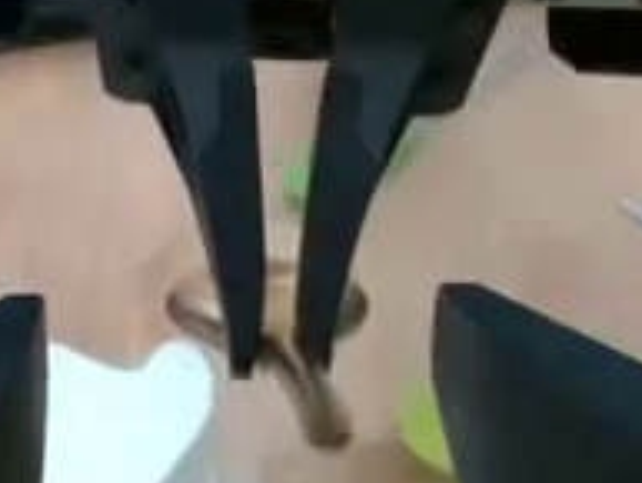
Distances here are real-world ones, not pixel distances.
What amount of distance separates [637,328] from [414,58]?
208mm

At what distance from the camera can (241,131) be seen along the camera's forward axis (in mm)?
187

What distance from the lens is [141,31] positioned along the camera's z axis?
0.661ft

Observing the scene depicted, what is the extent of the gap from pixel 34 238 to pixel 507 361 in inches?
14.59

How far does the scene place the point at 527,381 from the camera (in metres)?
0.09

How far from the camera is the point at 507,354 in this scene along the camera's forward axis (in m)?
0.09

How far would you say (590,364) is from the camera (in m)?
0.09

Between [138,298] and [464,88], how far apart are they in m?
0.22

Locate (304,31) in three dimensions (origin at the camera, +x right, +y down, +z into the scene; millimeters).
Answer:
(-4, -43, 221)

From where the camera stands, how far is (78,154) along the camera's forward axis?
47.9cm

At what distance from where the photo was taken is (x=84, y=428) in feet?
0.94

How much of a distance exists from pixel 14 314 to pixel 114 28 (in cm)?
11.8

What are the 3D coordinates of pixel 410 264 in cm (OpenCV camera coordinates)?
(3.1, 0.8, 40.9)

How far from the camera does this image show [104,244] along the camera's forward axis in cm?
43.1

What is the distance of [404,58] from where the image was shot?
7.65 inches

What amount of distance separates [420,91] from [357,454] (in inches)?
6.52

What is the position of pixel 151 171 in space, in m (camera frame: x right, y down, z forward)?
(-0.075, -0.030, 0.465)

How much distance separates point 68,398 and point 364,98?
14.9 centimetres
